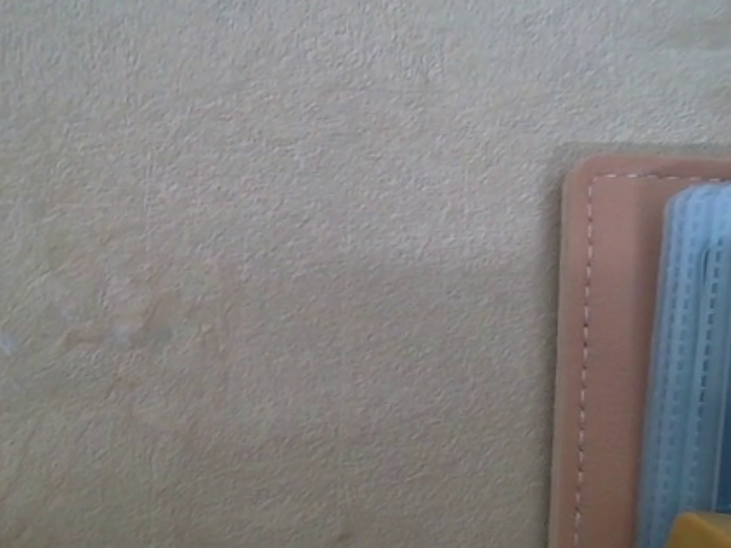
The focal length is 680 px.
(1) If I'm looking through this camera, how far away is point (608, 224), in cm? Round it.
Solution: Close to 10 cm.
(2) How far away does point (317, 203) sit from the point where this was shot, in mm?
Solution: Roughly 99 mm.
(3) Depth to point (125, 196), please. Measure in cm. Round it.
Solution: Roughly 10 cm.
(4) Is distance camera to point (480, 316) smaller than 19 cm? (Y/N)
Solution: Y.
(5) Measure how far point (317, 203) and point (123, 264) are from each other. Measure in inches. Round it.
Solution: About 1 in.
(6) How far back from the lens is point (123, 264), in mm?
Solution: 95 mm from the camera.
